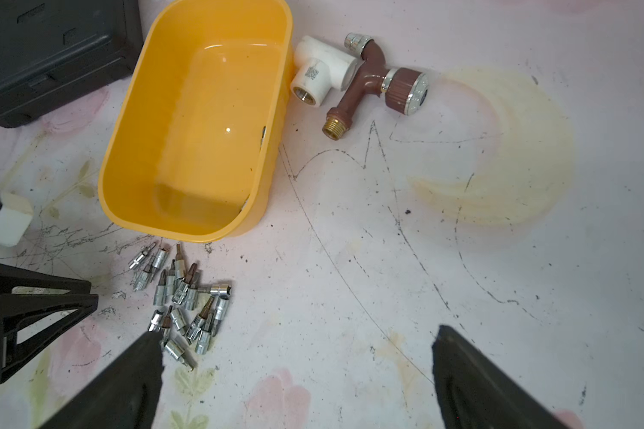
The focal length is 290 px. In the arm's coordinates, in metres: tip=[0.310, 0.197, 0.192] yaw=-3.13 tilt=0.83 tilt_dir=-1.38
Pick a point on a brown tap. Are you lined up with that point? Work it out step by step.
Brown tap: pixel (372, 74)
Where the gripper would land if lowered vertically: (333, 312)
Gap right in the image: about 0.050 m
Gap up in the image: about 0.206 m
Image right, in the arm's axes = (cos(yaw), sin(yaw)) = (cos(-3.13), sin(-3.13)) = (-1.000, -0.012)
Image up, in the arm's axes = (-sin(yaw), cos(yaw)) = (0.012, -1.000)
Move = gap right * image right + gap up * image up = 0.050 * (-1.000, -0.012) + 0.206 * (0.012, -1.000) = (-0.048, -0.207) m
Goal = tip + move = (0.310, 0.197) + (-0.048, -0.207) = (0.262, -0.010) m
Distance to move = sqrt((-0.048)^2 + (-0.207)^2) = 0.212 m
Lined up (within 0.02 m)? 0.212 >= 0.02, so no
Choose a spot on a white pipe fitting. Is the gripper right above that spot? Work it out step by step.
White pipe fitting: pixel (321, 70)
Where the gripper would land if lowered vertically: (333, 312)
Gap right in the image: about -0.001 m
Gap up in the image: about 0.211 m
Image right, in the arm's axes = (cos(yaw), sin(yaw)) = (cos(-3.13), sin(-3.13)) = (-1.000, -0.012)
Image up, in the arm's axes = (-sin(yaw), cos(yaw)) = (0.012, -1.000)
Move = gap right * image right + gap up * image up = -0.001 * (-1.000, -0.012) + 0.211 * (0.012, -1.000) = (0.004, -0.211) m
Goal = tip + move = (0.310, 0.197) + (0.004, -0.211) = (0.314, -0.014) m
Distance to move = sqrt(0.004^2 + (-0.211)^2) = 0.211 m
Lined up (within 0.02 m)? 0.211 >= 0.02, so no
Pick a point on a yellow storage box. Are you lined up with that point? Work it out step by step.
Yellow storage box: pixel (136, 106)
Where the gripper would land if lowered vertically: (333, 312)
Gap right in the image: about -0.193 m
Gap up in the image: about 0.185 m
Image right, in the arm's axes = (cos(yaw), sin(yaw)) = (cos(-3.13), sin(-3.13)) = (-1.000, -0.012)
Image up, in the arm's axes = (-sin(yaw), cos(yaw)) = (0.012, -1.000)
Move = gap right * image right + gap up * image up = -0.193 * (-1.000, -0.012) + 0.185 * (0.012, -1.000) = (0.195, -0.183) m
Goal = tip + move = (0.310, 0.197) + (0.195, -0.183) = (0.505, 0.014) m
Distance to move = sqrt(0.195^2 + (-0.183)^2) = 0.267 m
Lined up (within 0.02 m)? 0.267 >= 0.02, so no
